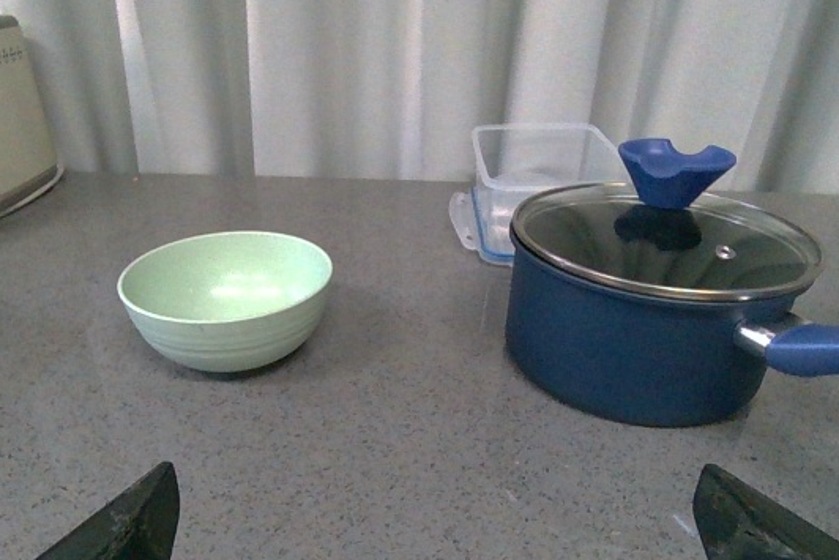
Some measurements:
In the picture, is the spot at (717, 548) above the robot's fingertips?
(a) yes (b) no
b
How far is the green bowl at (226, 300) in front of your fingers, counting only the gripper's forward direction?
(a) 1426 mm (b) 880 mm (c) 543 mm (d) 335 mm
d
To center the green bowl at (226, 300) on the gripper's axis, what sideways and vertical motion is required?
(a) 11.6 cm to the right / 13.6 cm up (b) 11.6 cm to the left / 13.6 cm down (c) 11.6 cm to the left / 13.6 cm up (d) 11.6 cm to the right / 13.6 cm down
b
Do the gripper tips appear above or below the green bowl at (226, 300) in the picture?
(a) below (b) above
a
